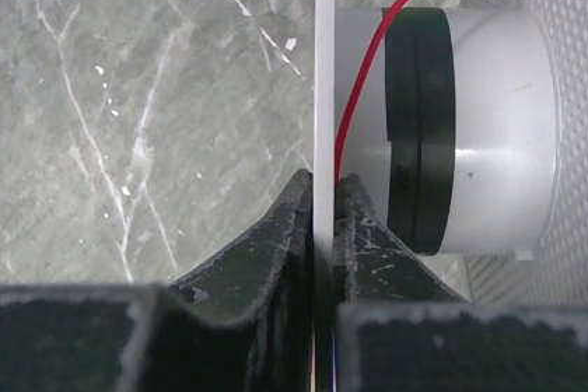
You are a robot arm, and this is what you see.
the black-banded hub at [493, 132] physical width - 55 millimetres
